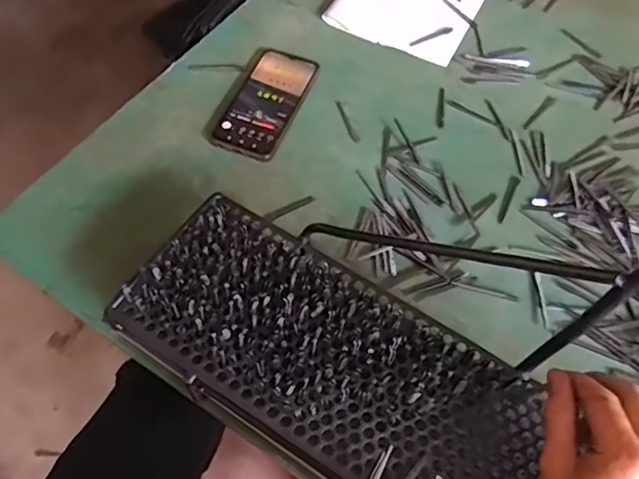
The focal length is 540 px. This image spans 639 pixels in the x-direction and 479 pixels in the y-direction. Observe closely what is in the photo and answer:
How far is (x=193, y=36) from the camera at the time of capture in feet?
2.278

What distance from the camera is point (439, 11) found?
2.418 ft

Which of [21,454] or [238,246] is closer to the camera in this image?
[238,246]

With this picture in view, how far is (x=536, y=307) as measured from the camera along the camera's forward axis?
0.516m

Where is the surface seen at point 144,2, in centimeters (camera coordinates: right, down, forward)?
(-48.9, -66.1, 151.1)

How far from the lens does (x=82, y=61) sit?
1512 mm

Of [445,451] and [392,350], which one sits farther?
[445,451]

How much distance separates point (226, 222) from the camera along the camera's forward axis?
0.463 metres

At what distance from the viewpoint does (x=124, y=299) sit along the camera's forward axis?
1.422ft

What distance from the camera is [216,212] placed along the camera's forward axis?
1.532 feet

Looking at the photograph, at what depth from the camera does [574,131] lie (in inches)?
25.17

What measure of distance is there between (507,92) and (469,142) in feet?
0.334

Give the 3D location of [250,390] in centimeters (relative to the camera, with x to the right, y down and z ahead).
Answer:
(-5.1, 11.1, 39.9)

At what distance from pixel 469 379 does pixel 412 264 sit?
0.505 feet

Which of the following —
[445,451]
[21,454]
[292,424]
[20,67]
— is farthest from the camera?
[20,67]

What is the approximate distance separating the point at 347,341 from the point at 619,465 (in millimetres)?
190

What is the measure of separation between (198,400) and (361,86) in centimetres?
41.3

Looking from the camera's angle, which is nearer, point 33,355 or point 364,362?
point 364,362

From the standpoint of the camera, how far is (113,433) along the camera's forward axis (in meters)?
0.518

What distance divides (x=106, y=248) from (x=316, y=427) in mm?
290

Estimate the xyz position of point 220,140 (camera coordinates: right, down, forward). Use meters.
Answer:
(-0.111, -0.110, 0.605)

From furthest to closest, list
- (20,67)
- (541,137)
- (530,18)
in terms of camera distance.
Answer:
(20,67), (530,18), (541,137)

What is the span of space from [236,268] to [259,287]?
2.6 cm
